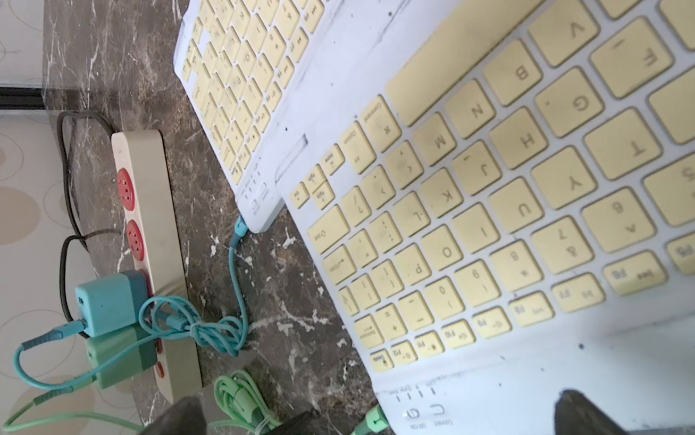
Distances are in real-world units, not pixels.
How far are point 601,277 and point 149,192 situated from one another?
349 mm

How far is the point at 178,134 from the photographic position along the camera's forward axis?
1.042ft

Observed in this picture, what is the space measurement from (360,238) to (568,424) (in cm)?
10.9

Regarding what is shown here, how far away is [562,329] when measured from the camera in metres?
0.114

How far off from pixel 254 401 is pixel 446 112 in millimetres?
262

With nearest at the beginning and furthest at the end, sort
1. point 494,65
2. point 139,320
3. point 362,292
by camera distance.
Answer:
point 494,65
point 362,292
point 139,320

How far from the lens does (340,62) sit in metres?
0.161

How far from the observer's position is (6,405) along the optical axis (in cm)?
61.3

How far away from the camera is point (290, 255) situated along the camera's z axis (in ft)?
0.755

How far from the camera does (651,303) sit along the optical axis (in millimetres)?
96

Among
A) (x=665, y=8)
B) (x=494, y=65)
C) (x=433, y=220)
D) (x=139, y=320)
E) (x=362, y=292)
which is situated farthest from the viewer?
(x=139, y=320)

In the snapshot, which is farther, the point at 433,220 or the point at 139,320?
the point at 139,320

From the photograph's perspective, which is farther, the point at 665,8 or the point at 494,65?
the point at 494,65

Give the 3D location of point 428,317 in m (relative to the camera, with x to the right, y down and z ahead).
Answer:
(0.036, 0.040, 0.154)

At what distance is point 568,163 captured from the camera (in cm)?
10.1

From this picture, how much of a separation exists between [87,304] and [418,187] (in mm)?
304

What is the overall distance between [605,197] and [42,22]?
86.5 centimetres

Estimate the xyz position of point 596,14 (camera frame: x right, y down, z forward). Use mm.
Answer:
(68, -52, 90)

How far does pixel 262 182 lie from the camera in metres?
0.226

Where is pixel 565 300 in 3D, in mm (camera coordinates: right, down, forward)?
(71, 25, 111)

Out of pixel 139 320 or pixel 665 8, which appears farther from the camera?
pixel 139 320

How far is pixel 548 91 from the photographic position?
0.101 meters
